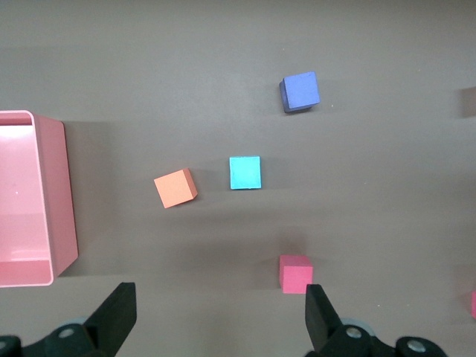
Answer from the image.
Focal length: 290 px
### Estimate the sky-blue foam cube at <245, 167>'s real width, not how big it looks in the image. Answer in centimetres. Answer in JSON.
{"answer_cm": 5.7}

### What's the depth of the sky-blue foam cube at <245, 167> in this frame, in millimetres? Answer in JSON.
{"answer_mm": 552}

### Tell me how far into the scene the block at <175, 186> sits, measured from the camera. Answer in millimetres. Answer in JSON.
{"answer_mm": 553}

